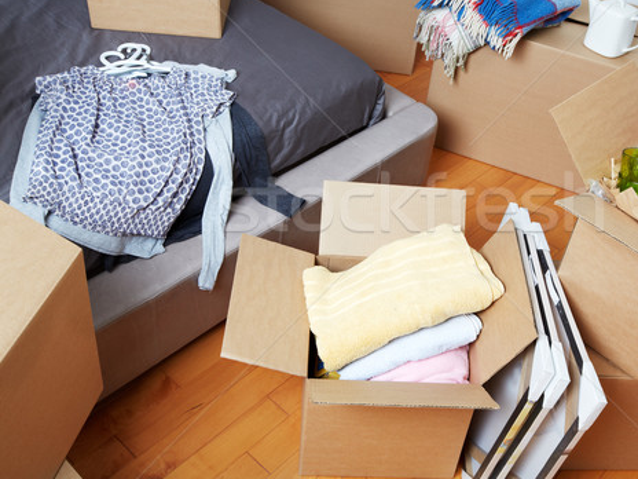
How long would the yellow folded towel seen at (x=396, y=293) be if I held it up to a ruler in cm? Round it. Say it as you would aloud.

thirty-nine centimetres

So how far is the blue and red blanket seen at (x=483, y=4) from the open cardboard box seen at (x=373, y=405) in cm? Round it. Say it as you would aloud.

one hundred thirty-six centimetres

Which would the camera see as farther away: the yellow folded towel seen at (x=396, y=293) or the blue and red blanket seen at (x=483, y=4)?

the blue and red blanket

